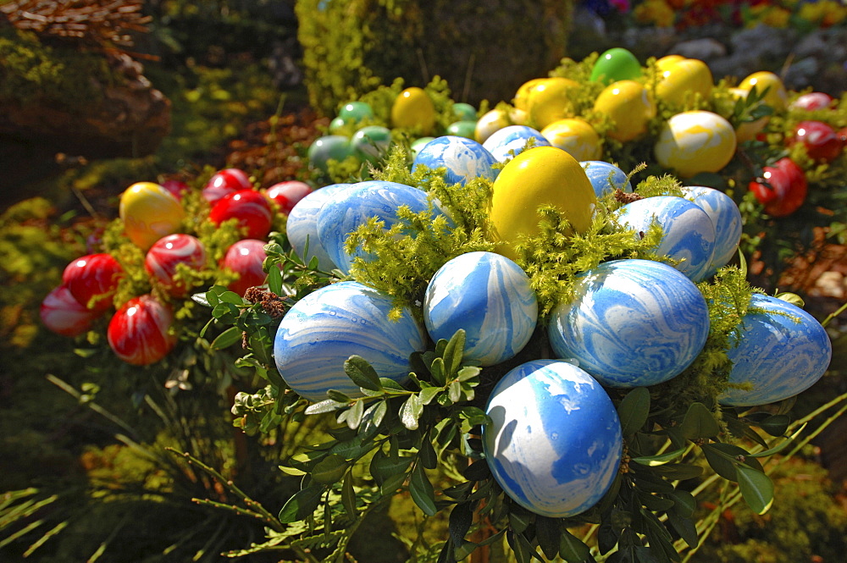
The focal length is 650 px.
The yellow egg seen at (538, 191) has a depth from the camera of 270 mm.
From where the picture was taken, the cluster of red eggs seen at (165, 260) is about 400 mm away.
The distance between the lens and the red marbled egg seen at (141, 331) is 391 mm.
